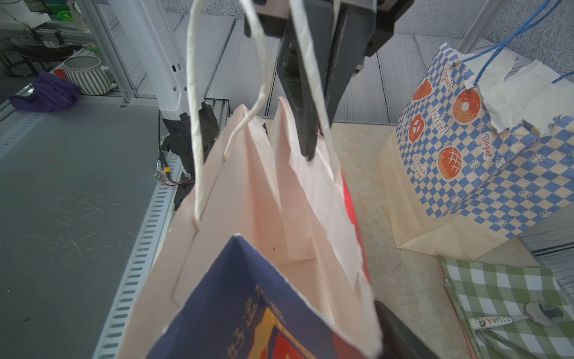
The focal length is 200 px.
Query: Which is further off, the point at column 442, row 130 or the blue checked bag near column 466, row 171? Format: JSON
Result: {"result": "point at column 442, row 130"}
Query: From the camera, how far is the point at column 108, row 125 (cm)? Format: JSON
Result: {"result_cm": 51.9}
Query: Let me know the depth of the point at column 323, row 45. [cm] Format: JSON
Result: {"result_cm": 11.5}
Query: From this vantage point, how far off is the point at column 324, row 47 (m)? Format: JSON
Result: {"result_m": 0.116}
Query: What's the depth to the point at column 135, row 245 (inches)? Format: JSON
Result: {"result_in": 14.0}
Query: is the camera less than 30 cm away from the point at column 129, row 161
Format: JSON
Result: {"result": false}
